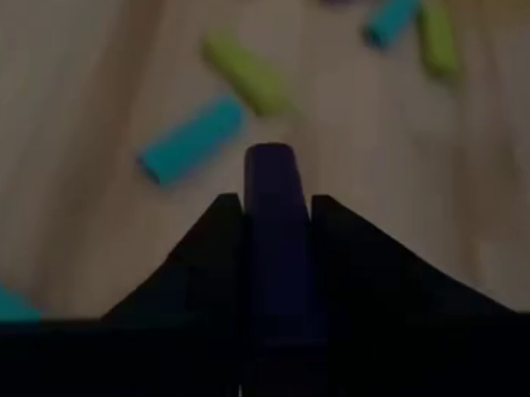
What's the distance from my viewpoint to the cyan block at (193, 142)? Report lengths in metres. Roughly 0.305 metres
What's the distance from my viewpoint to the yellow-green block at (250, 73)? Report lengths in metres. Roughly 0.341 metres
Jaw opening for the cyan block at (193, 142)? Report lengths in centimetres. Roughly 2.7 centimetres
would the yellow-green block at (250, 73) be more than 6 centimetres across No
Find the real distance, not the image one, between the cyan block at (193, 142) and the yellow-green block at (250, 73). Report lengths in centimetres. Roughly 7.0 centimetres
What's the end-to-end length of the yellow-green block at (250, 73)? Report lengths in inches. Roughly 3.0 inches
